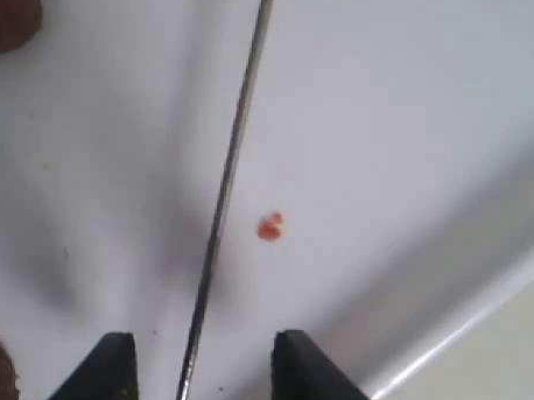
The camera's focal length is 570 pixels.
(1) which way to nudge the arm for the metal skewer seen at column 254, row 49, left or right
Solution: Going by the photo, right.
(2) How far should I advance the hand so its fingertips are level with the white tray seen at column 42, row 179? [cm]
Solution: 2 cm ahead.
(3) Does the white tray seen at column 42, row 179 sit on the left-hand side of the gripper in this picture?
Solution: yes
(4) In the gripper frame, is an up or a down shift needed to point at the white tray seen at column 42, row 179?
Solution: Move up.
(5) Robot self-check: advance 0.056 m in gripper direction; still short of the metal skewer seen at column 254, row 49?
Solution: no
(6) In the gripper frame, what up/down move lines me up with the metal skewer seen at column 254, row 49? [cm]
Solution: Move 6 cm up.
